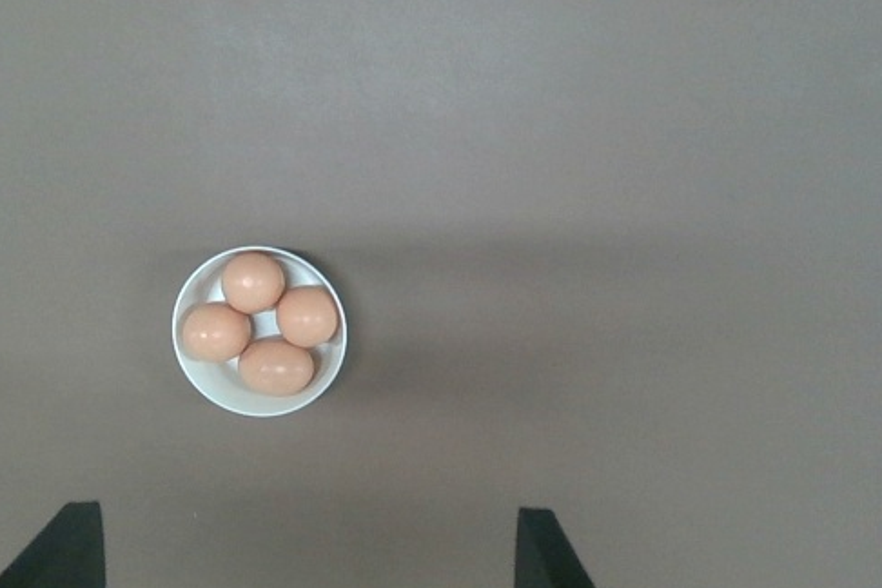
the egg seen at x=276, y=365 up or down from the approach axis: down
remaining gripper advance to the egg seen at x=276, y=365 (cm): 31.2
